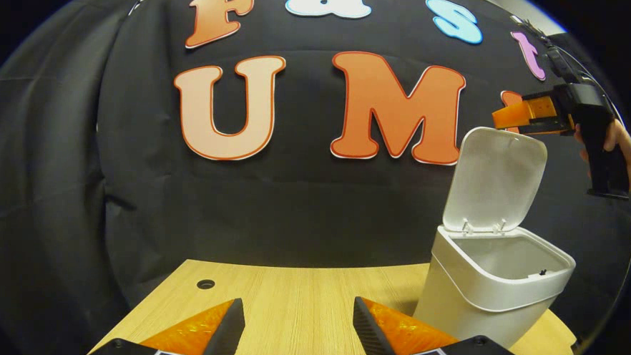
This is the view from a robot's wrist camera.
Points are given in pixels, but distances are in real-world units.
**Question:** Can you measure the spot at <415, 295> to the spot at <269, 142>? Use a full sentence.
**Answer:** Measured in 3D, the distance from the spot at <415, 295> to the spot at <269, 142> is 0.60m.

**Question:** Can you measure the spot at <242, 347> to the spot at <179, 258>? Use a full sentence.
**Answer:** Measured in 3D, the distance from the spot at <242, 347> to the spot at <179, 258> is 0.43m.

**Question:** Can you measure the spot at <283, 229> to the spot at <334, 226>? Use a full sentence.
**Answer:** Measured in 3D, the distance from the spot at <283, 229> to the spot at <334, 226> is 0.14m.

